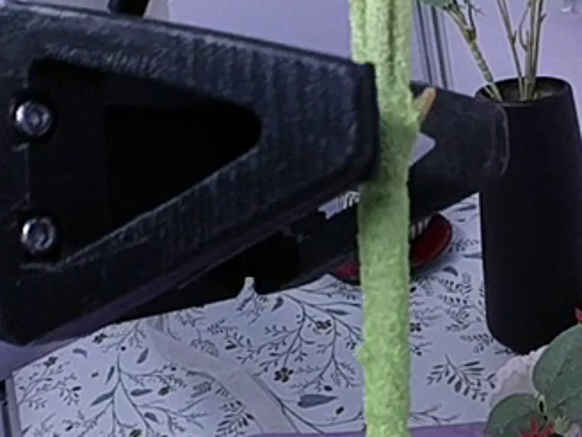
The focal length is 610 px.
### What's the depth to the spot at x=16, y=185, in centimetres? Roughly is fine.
10

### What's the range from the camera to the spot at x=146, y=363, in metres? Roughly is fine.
0.59

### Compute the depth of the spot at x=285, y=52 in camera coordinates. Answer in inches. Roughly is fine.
3

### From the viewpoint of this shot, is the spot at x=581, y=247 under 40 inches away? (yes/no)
yes

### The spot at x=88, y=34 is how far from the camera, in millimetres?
94

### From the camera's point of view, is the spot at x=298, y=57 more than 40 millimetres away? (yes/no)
yes

